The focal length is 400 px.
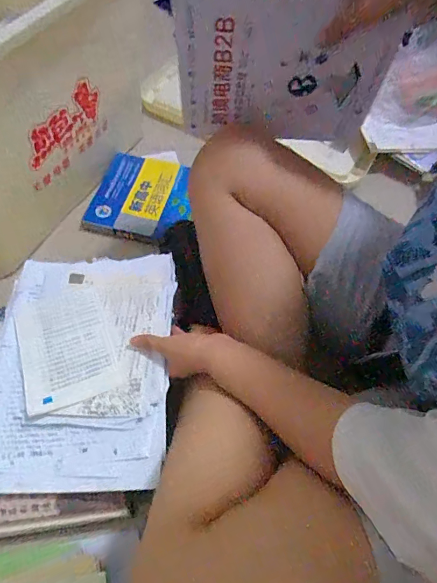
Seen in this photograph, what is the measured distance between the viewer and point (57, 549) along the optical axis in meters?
0.434

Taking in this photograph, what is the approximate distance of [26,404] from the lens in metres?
0.441

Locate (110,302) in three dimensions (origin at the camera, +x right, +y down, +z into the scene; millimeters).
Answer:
(-140, 15, 517)

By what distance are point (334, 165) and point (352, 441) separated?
607 mm

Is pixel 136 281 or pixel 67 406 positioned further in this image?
pixel 136 281

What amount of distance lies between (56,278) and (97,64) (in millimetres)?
323

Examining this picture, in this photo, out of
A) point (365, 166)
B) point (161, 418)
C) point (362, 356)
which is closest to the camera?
point (362, 356)

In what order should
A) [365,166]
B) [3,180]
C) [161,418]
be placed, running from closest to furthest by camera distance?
[161,418] → [3,180] → [365,166]

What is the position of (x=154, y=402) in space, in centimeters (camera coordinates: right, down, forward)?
(-7.2, 12.4, 43.7)

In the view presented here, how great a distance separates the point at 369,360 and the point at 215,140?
13.06 inches

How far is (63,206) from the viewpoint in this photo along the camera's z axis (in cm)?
67.6

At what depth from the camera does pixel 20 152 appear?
0.556 metres

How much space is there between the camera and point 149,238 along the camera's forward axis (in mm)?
685

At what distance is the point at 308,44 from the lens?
416 mm

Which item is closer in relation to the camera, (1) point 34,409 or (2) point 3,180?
(1) point 34,409

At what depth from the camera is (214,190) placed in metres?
0.524

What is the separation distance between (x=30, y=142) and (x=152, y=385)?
0.379m

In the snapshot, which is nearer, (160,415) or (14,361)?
(160,415)

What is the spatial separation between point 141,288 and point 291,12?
13.42 inches

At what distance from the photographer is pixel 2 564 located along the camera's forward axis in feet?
1.395

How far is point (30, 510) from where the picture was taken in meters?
0.418

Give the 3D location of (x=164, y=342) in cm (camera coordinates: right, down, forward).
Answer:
(-6.3, 6.1, 46.6)

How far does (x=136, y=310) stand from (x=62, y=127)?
30.5cm
